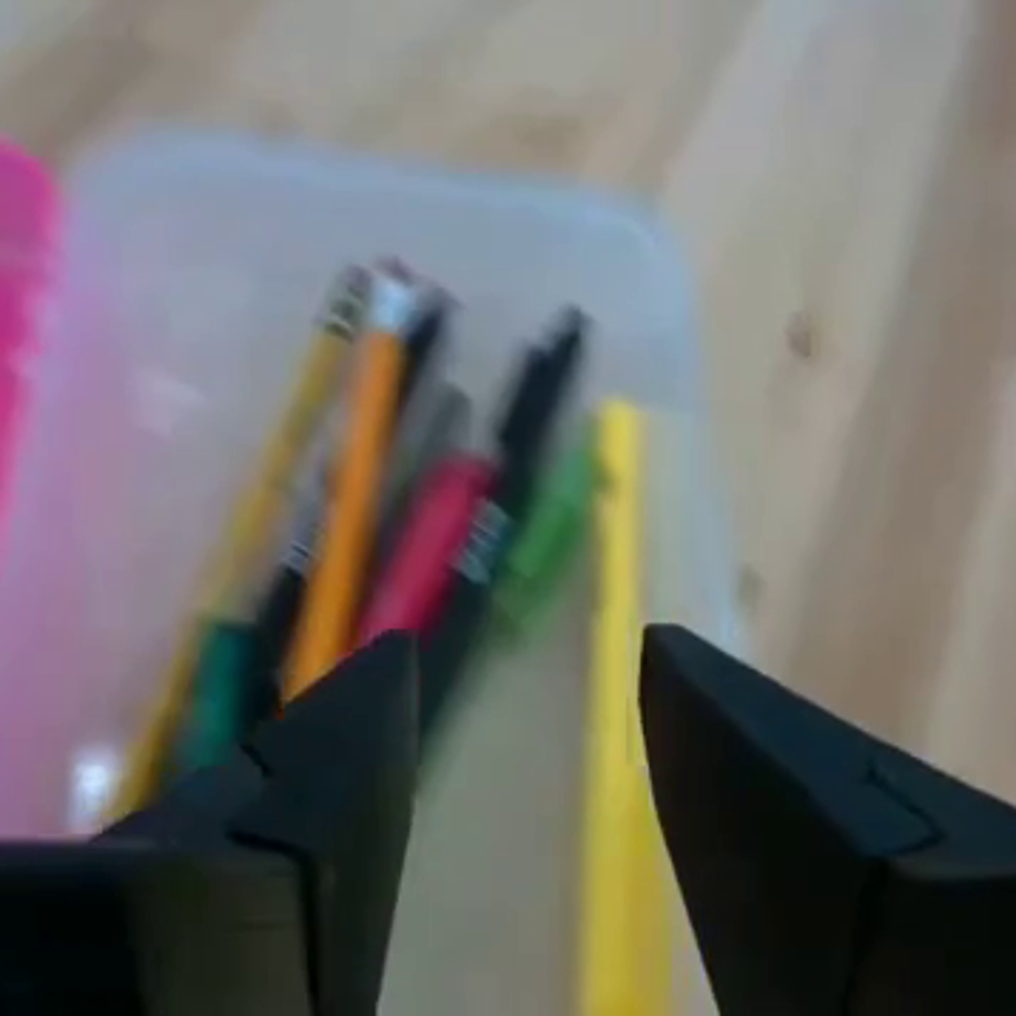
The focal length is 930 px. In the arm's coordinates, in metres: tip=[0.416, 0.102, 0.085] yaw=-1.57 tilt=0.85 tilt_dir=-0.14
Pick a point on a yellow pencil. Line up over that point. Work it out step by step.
Yellow pencil: at (616, 701)
Spot straight below the gripper: (439, 806)
Error right in the image ~ 0.034 m
Error up in the image ~ 0.019 m
Image right, in the arm's axes = (cos(yaw), sin(yaw)) = (cos(-1.57), sin(-1.57)) = (0.001, -1.000)
Image up, in the arm's axes = (-sin(yaw), cos(yaw)) = (1.000, 0.001)
Move = error right * image right + error up * image up = 0.034 * (0.001, -1.000) + 0.019 * (1.000, 0.001) = (0.019, -0.034) m
Goal = tip + move = (0.416, 0.102) + (0.019, -0.034) = (0.435, 0.068) m
Distance to move = sqrt(0.019**2 + (-0.034)**2) = 0.039 m
Lined up before moving (within 0.02 m)? 0.039 >= 0.02, so no
